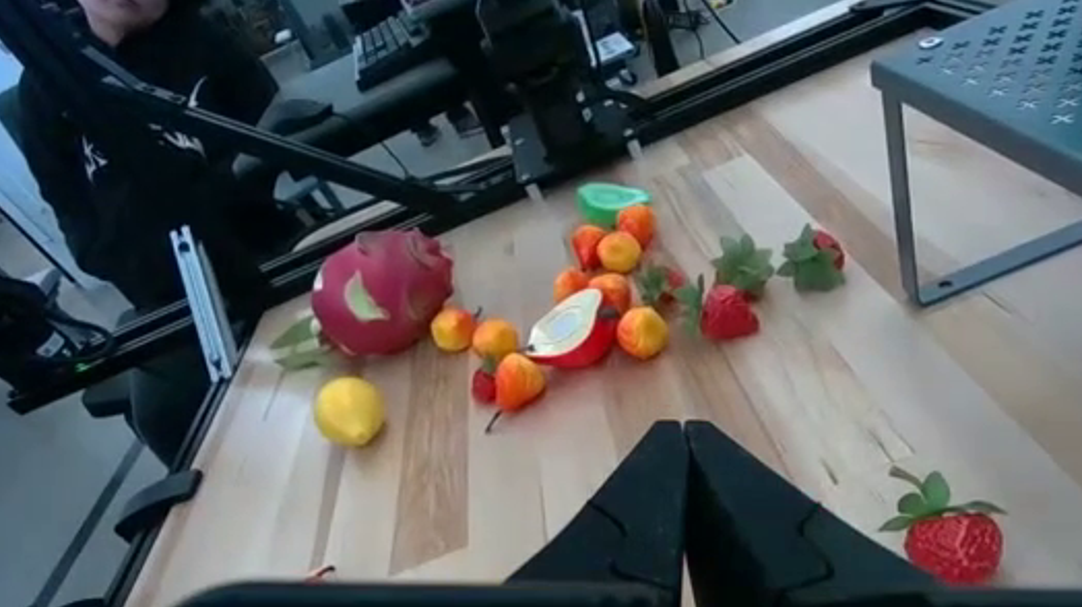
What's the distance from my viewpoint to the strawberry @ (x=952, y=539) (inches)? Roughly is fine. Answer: roughly 9 in
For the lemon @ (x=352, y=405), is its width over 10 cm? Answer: no
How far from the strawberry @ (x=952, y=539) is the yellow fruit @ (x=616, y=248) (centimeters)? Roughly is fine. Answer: roughly 31 cm
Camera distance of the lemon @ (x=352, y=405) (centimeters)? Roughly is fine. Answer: roughly 43 cm
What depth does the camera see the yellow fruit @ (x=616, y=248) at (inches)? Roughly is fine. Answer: roughly 19 in
